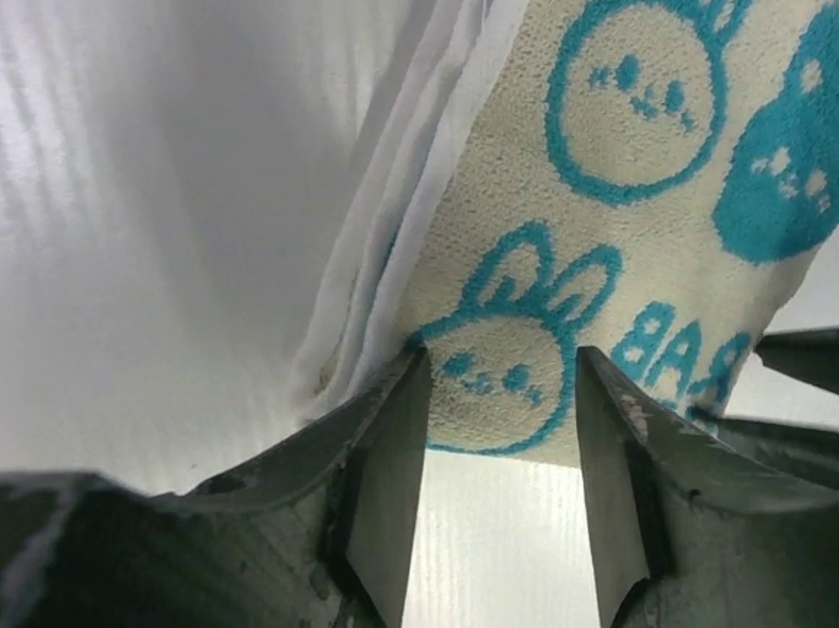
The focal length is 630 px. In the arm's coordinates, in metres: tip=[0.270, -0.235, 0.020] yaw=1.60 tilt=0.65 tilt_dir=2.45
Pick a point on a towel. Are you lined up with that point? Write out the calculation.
Towel: at (632, 200)
Going straight down, the gripper lands at: (489, 349)
Error right in the picture ≈ 0.037 m
Error up in the picture ≈ 0.034 m
Picture right, in the arm's axes = (cos(yaw), sin(yaw)) = (cos(1.60), sin(1.60)) = (-0.029, 1.000)
Picture up, in the arm's axes = (-sin(yaw), cos(yaw)) = (-1.000, -0.029)
Move = error right · picture right + error up · picture up = 0.037 · (-0.029, 1.000) + 0.034 · (-1.000, -0.029) = (-0.035, 0.036) m
New position = tip + move = (0.270, -0.235) + (-0.035, 0.036) = (0.235, -0.199) m
Length of the move = √((-0.035)² + 0.036²) = 0.050 m
Lined up (within 0.02 m)? 0.050 ≥ 0.02, so no
